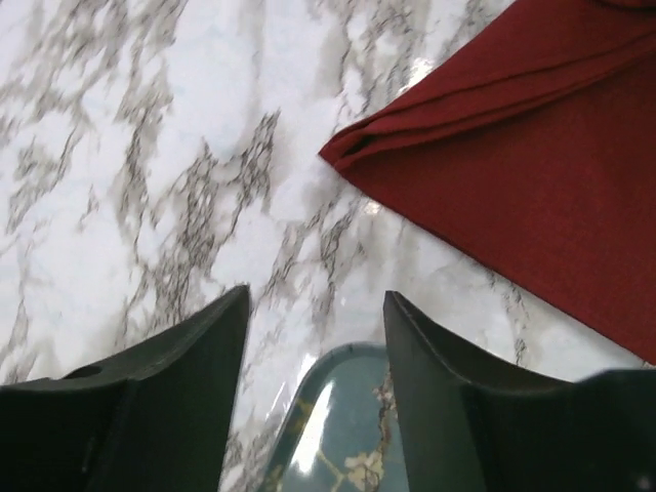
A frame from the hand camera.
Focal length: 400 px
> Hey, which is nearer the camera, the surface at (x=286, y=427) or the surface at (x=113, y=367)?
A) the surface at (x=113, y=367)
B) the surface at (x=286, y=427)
A
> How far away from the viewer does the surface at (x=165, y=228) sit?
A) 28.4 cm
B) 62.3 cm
A
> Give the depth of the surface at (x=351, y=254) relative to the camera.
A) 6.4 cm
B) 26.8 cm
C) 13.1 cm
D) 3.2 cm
B
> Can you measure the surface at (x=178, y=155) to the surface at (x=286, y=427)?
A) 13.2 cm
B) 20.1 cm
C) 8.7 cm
B
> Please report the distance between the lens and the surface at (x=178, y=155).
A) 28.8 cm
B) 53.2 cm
A
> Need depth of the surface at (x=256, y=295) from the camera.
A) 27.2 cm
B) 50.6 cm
A
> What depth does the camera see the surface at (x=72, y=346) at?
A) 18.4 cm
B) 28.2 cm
B
